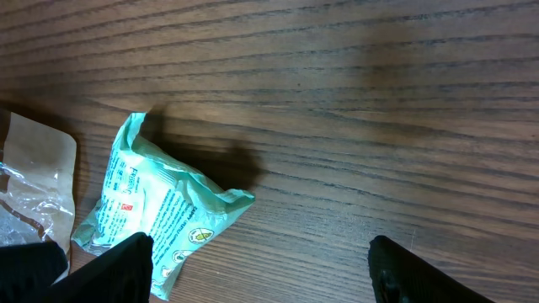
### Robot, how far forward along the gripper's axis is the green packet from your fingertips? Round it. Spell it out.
Four centimetres.

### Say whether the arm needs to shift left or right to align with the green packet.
Left.

